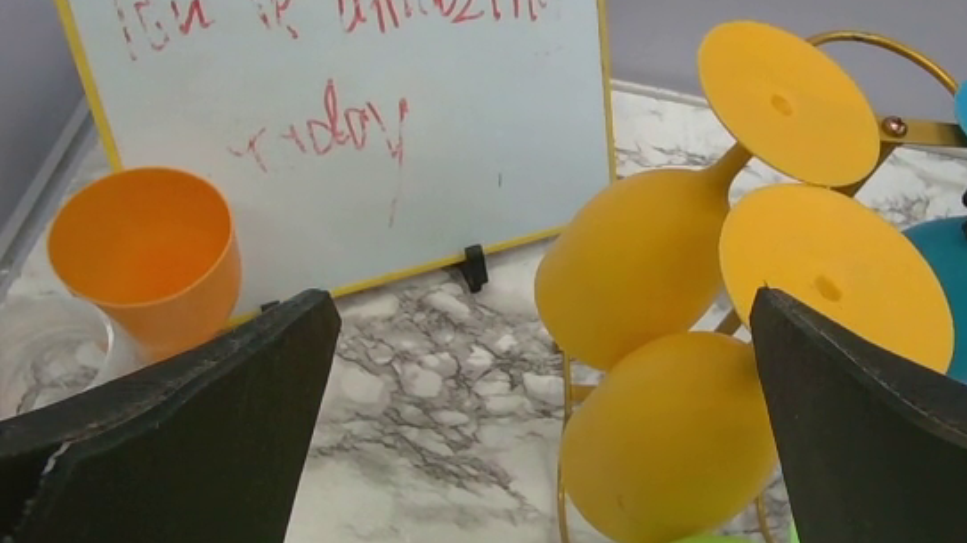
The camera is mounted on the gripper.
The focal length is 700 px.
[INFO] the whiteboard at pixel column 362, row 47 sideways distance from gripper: Left by 13.6 cm.
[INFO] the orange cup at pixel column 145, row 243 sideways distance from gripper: Left by 24.0 cm.
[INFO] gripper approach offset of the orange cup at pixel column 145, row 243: 16.2 cm.
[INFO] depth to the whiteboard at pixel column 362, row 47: 46.5 cm.
